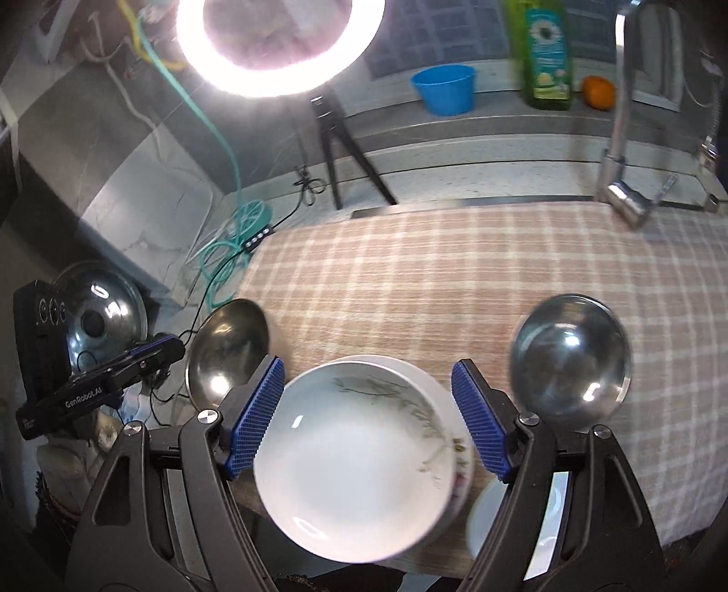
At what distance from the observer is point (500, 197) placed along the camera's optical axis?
36.8 cm

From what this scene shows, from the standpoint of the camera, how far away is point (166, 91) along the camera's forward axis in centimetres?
36.6

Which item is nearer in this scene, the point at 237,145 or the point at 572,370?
the point at 572,370

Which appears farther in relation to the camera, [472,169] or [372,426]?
[472,169]

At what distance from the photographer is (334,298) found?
348 millimetres

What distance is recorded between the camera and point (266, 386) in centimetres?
9.7

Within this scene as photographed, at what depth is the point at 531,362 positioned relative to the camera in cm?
20.0

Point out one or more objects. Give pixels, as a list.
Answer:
- floral plate [460,460]

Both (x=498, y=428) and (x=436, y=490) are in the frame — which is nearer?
(x=498, y=428)

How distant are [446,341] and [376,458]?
0.431 ft

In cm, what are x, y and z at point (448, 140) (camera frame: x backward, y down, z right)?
(-41.4, -25.0, 14.1)

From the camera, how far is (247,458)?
7.1 centimetres

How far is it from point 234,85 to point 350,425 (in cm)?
43.1

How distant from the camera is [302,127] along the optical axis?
452mm

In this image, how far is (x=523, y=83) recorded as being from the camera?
0.320 metres

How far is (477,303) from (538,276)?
77mm

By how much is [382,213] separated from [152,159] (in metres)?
0.533

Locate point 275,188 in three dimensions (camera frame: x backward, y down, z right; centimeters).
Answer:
(-59.4, -22.9, -20.7)
